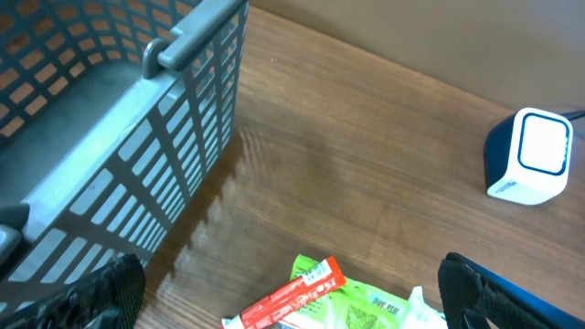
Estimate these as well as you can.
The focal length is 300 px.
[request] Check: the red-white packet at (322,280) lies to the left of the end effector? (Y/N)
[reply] N
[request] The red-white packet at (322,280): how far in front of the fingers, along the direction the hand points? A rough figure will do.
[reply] Only counting the approach direction, the red-white packet at (322,280) is forward of the fingertip plane by 17 cm.
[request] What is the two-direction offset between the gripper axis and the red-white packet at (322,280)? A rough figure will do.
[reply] To center the red-white packet at (322,280) on the tool axis, the gripper moves 3 cm to the right and 19 cm down.
